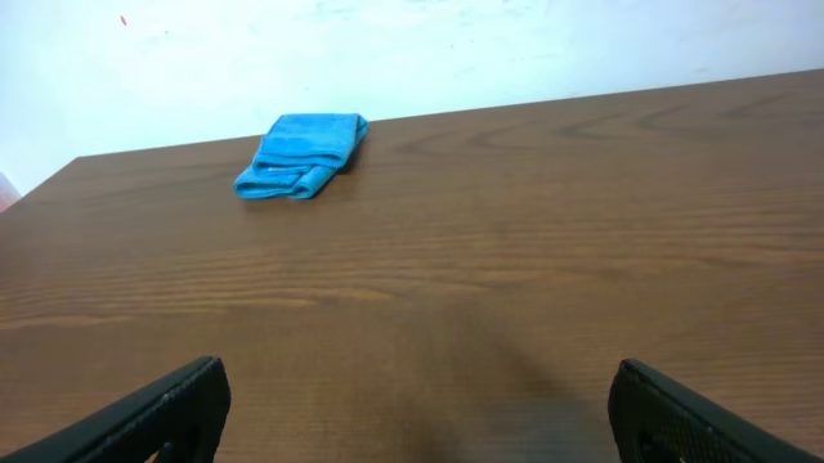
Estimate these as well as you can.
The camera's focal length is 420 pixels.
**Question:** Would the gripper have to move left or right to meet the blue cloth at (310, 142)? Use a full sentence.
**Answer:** With the gripper as reference, the blue cloth at (310, 142) sits to the left.

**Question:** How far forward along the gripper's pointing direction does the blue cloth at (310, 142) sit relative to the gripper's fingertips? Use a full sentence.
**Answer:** Measured along the approach axis, the fingertips are short of the blue cloth at (310, 142) by 413 mm.

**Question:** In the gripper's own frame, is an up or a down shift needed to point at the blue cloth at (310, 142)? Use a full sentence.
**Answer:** In the gripper's own frame, the vertical direction toward the blue cloth at (310, 142) is down.

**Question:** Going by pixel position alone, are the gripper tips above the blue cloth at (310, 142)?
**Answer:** No.

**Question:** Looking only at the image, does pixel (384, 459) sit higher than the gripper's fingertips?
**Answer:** No.

